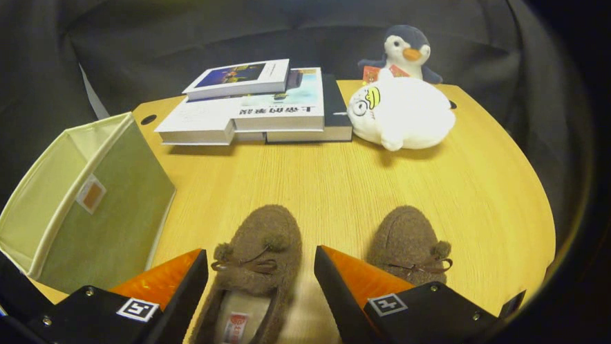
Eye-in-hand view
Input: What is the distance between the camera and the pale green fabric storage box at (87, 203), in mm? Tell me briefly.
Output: Depth: 152 millimetres.
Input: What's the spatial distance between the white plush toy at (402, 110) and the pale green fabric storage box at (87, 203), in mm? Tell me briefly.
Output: Best guess: 450 millimetres.
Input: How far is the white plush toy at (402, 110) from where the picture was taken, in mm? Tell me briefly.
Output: The white plush toy at (402, 110) sits about 332 millimetres away.
